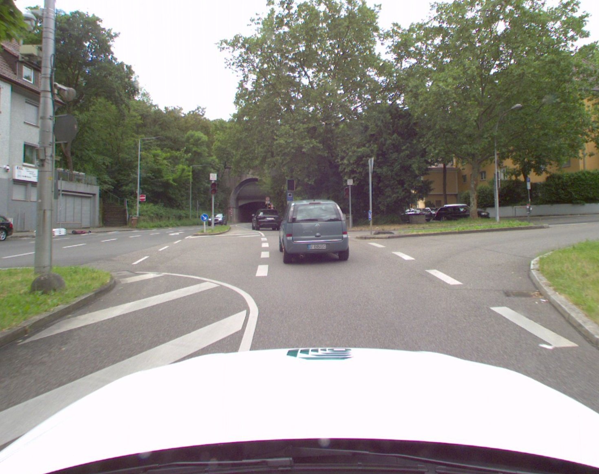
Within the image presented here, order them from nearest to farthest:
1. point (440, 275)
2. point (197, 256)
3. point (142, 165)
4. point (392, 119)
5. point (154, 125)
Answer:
point (440, 275) < point (197, 256) < point (392, 119) < point (142, 165) < point (154, 125)

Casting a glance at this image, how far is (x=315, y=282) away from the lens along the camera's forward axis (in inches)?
303

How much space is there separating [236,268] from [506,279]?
18.9ft

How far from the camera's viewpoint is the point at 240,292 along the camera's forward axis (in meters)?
7.10

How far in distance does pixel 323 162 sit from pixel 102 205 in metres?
25.4

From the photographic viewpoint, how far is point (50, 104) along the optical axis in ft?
26.9

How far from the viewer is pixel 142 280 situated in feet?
27.9

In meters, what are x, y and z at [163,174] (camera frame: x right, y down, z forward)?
(-15.35, -7.09, 44.78)

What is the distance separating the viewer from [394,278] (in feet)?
25.2

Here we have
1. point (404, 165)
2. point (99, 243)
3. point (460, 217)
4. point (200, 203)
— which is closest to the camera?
point (99, 243)

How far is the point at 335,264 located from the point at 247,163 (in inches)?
1378

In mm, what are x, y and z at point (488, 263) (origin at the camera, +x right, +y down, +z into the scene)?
(4293, 583, 8889)

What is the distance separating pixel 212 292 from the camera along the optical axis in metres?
7.07

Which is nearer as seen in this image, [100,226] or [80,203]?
[80,203]

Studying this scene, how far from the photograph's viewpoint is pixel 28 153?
2883cm

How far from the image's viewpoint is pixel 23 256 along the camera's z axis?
1301 centimetres

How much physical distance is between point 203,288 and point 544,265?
643 centimetres

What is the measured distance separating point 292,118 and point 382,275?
24172mm

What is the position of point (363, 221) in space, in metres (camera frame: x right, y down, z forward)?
(5.12, -1.25, 31.16)

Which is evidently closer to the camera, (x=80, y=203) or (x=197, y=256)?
(x=197, y=256)

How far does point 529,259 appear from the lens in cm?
887

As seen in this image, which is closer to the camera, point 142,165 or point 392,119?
point 392,119

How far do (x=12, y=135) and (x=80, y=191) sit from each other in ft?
26.7
